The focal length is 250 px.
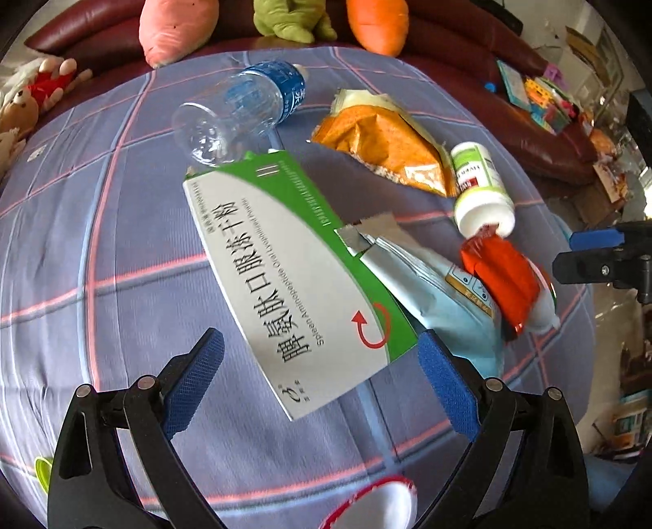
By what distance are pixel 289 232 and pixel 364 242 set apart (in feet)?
0.127

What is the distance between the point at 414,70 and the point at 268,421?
608 mm

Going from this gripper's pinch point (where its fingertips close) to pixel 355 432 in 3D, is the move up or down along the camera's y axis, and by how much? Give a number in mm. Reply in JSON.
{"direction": "down", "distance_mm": 61}

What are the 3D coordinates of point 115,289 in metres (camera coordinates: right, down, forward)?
(-0.139, 0.017, 0.129)

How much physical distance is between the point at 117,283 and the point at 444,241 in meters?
0.249

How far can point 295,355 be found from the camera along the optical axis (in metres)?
0.099

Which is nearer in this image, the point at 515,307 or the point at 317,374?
the point at 317,374

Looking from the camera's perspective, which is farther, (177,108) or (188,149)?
(177,108)

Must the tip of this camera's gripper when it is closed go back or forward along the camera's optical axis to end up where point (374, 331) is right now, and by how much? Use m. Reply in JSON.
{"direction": "back", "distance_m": 0.021}

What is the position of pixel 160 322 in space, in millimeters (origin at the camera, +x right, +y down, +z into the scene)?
(-96, 35, 127)

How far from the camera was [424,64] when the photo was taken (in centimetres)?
64.0

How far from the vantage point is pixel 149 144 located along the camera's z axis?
0.189m

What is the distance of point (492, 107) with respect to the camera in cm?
57.7

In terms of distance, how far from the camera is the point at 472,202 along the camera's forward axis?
162 millimetres

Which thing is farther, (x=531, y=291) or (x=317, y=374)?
(x=531, y=291)

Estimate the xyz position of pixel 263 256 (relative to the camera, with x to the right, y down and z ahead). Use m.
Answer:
(-0.026, -0.004, 0.116)

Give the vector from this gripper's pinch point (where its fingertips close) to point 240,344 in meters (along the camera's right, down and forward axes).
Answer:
(-0.044, 0.010, 0.000)

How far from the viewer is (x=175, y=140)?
0.194m

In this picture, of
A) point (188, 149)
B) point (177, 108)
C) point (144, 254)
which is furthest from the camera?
point (177, 108)

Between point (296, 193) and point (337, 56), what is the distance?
1.332 feet

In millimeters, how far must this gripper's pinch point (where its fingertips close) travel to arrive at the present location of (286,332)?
32

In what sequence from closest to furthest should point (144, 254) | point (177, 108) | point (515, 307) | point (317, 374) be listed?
point (317, 374)
point (515, 307)
point (144, 254)
point (177, 108)

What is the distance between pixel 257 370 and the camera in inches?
4.97

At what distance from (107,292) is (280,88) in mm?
205

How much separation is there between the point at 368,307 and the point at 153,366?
4.99 inches

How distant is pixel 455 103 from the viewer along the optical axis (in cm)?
33.9

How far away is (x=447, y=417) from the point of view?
125mm
